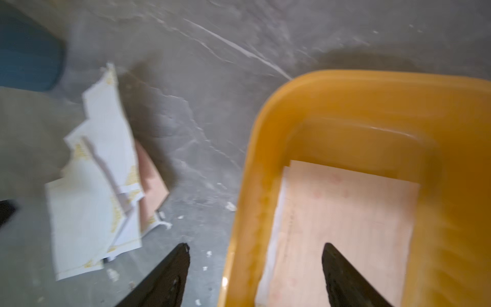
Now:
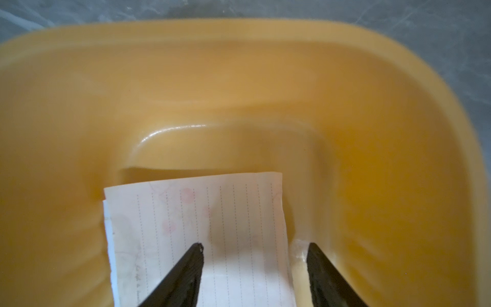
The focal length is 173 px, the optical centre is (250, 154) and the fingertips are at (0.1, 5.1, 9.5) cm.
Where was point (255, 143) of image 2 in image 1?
[379, 143]
